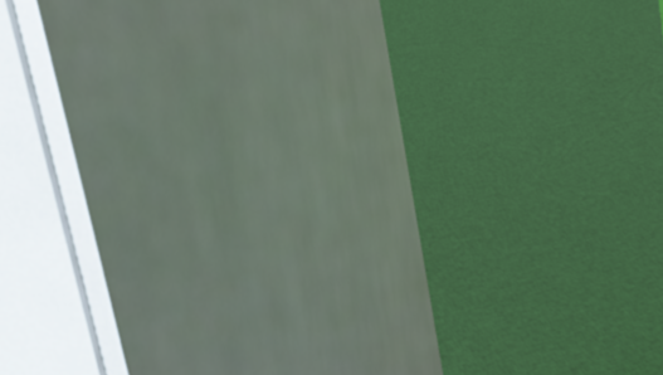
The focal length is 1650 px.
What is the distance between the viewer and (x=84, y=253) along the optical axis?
256 millimetres

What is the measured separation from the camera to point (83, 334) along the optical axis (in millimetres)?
258

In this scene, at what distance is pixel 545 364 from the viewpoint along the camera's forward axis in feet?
7.939

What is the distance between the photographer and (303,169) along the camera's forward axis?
0.445m

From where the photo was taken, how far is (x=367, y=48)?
614 millimetres

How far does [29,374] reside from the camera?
0.262 metres
